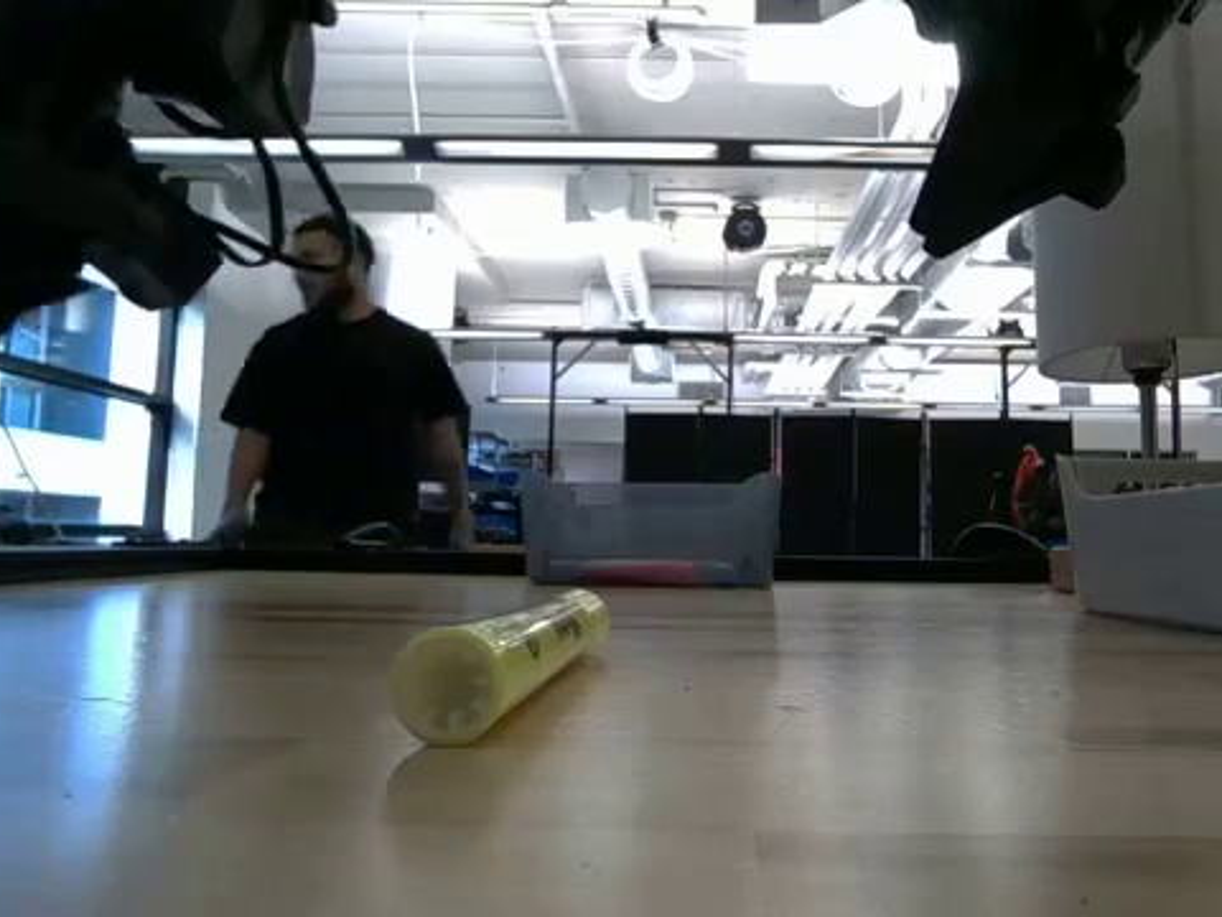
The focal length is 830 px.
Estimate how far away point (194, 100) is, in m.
0.35
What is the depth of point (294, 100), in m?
0.37
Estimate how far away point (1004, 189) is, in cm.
37.0
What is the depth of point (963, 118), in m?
0.34
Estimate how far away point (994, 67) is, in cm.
33.3
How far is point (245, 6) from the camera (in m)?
0.33
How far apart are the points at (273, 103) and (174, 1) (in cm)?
4.7
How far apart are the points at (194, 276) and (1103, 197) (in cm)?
43.8
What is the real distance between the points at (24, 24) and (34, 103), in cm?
3.2
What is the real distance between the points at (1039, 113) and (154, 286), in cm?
39.8
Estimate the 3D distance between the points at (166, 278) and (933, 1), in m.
0.37
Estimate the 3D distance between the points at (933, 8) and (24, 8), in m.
0.38
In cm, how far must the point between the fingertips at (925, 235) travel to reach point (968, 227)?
2.1
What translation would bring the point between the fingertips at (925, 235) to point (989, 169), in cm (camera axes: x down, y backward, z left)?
-1.8, 3.2, -1.7
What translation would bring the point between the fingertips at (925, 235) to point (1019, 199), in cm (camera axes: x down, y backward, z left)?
-1.5, 0.2, -4.1
